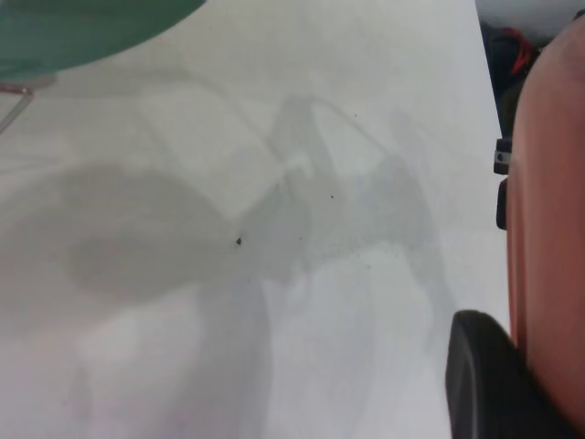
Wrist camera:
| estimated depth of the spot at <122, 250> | 29 cm. |
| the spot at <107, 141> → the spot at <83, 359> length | 11 cm. |
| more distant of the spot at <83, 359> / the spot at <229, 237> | The spot at <229, 237>. |
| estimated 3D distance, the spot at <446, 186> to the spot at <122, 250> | 38 cm. |
